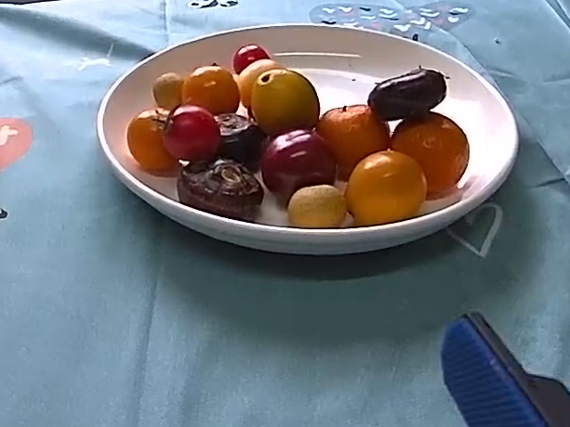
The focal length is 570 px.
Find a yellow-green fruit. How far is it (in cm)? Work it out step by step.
Pixel: (285, 104)
Edge pixels: (246, 105), (316, 92)
Apparent size = √((316 - 246)² + (105 - 92)²) = 71 px
Physical size ≈ 4.0 cm
Distance = focal length × physical size / apparent size = 570 × 4.0 / 71 = 32.1 cm
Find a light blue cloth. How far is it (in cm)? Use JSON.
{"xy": [71, 308], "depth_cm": 25.6}
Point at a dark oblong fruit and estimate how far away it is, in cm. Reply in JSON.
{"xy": [407, 95], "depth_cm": 28.1}
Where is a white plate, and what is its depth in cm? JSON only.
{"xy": [475, 109], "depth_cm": 35.2}
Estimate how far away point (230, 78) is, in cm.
37.0
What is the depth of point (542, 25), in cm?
48.3
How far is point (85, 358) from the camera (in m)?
0.232
